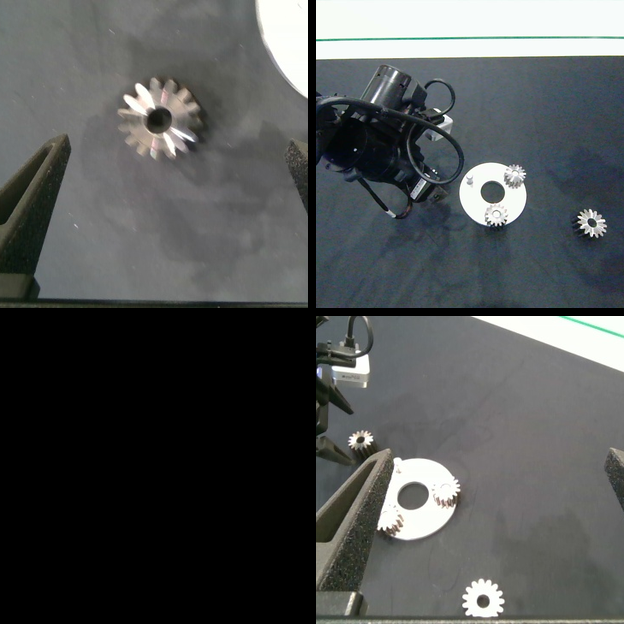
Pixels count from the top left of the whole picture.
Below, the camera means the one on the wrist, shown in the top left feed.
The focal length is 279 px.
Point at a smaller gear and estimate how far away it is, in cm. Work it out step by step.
Position in the image: (158, 119)
Endpoints: (123, 118), (198, 118)
Span in the image = 198 − 123 = 75 px
True span ≈ 4.0 cm
Depth = focal length × true span / span in the image = 279 × 4.0 / 75 = 14.9 cm
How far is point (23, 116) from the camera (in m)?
0.175
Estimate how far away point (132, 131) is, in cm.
14.9
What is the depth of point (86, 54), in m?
0.160
